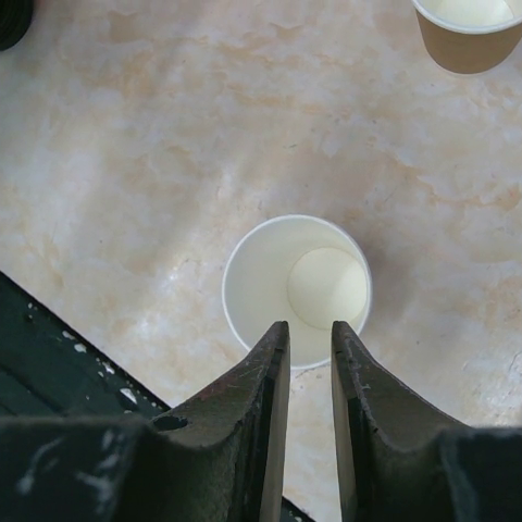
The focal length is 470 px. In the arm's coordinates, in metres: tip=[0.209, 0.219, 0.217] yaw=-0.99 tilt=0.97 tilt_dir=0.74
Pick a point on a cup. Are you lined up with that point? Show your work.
Cup: at (295, 272)
Where the gripper would land if it went straight down: (376, 315)
Offset right in the picture: about -0.062 m
Offset up in the picture: about 0.033 m
Picture right, in the arm's axes = (cos(yaw), sin(yaw)) = (cos(-0.99), sin(-0.99)) = (0.549, -0.836)
Picture up, in the arm's axes = (-sin(yaw), cos(yaw)) = (0.836, 0.549)
Move = offset right * picture right + offset up * picture up = -0.062 * (0.549, -0.836) + 0.033 * (0.836, 0.549) = (-0.006, 0.070) m
Goal = tip + move = (0.209, 0.219) + (-0.006, 0.070) = (0.203, 0.289) m
Distance to move = sqrt((-0.006)^2 + 0.070^2) = 0.070 m
Lined up (within 0.02 m)? 0.070 >= 0.02, so no
